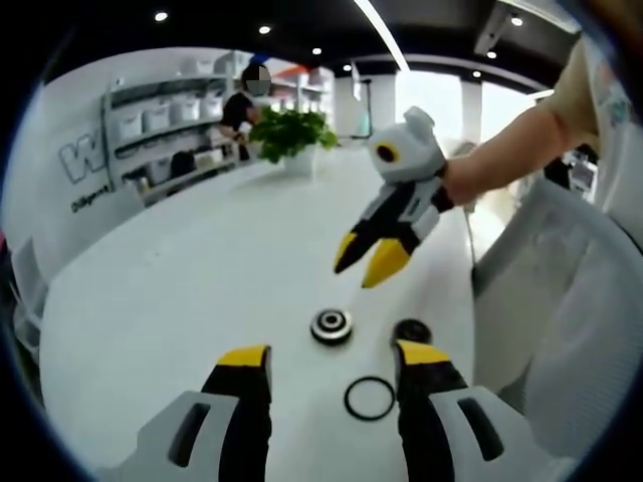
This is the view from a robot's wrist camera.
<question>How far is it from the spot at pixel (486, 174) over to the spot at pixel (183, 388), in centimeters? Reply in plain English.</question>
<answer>Close to 43.2 cm.</answer>
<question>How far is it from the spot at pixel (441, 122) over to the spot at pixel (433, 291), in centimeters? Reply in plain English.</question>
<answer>Close to 536.7 cm.</answer>
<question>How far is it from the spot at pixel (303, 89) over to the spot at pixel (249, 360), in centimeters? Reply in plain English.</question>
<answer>Close to 427.6 cm.</answer>
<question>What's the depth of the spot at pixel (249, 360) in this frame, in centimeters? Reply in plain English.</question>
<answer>Looks like 8.5 cm.</answer>
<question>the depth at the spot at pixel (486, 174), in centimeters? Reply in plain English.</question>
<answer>Its depth is about 20.6 cm.</answer>
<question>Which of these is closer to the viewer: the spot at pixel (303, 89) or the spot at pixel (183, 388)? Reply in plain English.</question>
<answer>The closer one is the spot at pixel (183, 388).</answer>
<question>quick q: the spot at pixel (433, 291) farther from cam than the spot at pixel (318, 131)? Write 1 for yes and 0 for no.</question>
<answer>0</answer>
